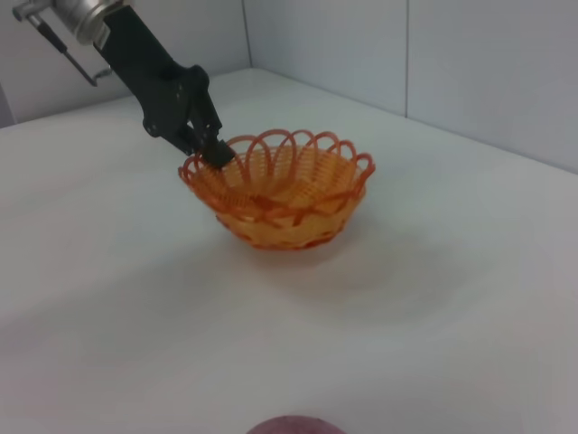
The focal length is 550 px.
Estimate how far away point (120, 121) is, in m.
0.793
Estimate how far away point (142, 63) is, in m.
0.401
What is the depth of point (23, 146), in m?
0.732
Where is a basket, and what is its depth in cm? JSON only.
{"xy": [290, 192], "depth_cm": 46.3}
